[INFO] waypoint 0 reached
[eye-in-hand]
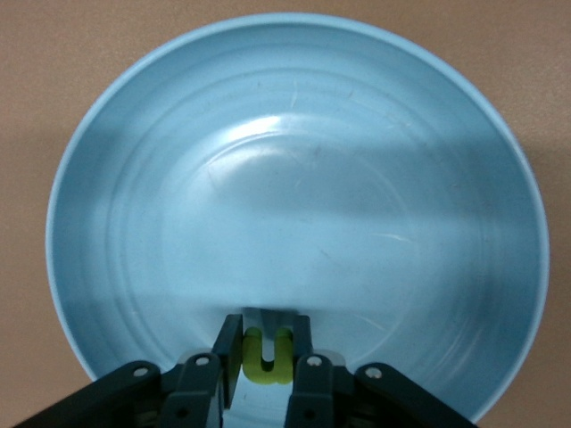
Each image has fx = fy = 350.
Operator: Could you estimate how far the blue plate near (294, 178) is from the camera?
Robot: 0.150 meters.
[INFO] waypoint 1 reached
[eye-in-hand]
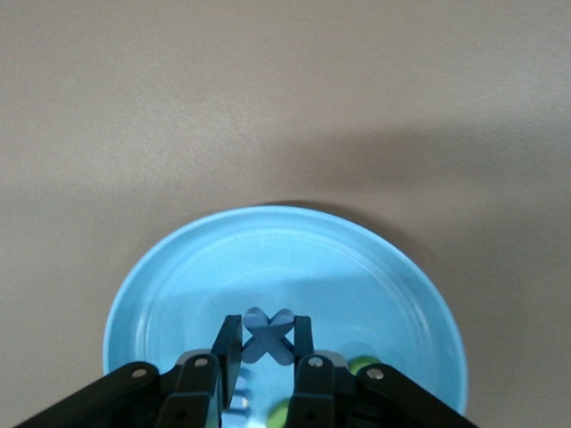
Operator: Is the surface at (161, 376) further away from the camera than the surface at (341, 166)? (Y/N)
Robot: N.
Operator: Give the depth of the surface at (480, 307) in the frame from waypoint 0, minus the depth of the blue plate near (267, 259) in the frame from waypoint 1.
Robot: -0.052 meters.
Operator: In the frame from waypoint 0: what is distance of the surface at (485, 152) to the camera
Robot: 0.126 meters.
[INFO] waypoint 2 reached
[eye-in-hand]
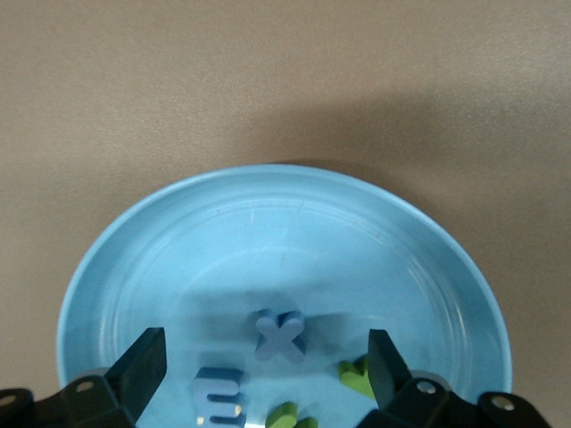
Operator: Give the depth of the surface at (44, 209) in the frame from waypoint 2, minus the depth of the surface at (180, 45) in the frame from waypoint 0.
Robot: 0.049 meters.
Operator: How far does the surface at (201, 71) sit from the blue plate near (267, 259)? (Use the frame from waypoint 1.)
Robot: 0.110 meters.
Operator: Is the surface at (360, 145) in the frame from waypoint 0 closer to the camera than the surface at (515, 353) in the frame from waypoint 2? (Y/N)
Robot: Y.
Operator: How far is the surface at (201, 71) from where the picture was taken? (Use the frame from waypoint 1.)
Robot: 0.188 meters.
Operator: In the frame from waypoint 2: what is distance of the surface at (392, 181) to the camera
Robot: 0.154 meters.
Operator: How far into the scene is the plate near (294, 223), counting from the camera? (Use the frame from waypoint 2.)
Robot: 0.156 meters.
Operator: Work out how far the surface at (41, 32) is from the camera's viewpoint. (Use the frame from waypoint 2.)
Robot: 0.150 meters.
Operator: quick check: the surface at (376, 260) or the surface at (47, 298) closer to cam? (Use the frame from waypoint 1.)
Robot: The surface at (376, 260).
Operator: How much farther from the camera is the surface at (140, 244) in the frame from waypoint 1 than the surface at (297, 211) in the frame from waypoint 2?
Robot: 0.057 meters.
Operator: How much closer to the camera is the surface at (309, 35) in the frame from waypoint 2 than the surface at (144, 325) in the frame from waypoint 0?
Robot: 0.027 meters.
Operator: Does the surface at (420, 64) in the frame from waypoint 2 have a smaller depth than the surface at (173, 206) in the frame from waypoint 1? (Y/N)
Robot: Y.
